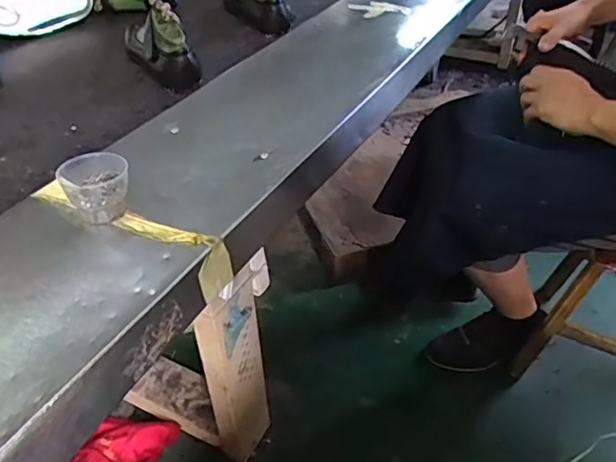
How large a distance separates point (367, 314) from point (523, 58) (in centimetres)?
69.8

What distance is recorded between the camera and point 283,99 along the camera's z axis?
84.1 cm

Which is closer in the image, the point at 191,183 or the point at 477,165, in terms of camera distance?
the point at 191,183

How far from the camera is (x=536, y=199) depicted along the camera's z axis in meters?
0.846

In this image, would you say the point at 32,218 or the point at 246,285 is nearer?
the point at 32,218

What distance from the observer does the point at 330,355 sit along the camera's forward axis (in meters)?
1.282

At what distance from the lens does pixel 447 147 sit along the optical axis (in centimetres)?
96.3

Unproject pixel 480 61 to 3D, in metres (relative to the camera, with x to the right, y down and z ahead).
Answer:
(0.743, -0.730, 2.398)

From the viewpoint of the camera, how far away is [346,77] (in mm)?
853

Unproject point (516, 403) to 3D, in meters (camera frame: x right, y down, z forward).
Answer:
(0.445, 0.369, 1.191)

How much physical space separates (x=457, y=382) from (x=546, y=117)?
0.616 m

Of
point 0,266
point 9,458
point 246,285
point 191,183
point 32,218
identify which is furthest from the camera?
point 246,285

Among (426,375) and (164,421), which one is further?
(426,375)

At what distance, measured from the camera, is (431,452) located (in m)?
1.110

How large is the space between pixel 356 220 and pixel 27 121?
0.888 meters

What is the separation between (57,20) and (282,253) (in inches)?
31.64

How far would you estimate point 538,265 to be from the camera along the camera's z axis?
1334 millimetres

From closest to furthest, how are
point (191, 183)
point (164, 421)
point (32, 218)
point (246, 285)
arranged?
point (32, 218) → point (191, 183) → point (246, 285) → point (164, 421)

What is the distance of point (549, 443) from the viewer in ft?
3.750

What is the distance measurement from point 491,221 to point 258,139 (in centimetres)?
43.1

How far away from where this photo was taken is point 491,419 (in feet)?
3.828

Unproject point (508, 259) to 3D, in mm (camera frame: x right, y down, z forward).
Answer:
(343, 49, 955)

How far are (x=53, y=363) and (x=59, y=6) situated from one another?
903 mm
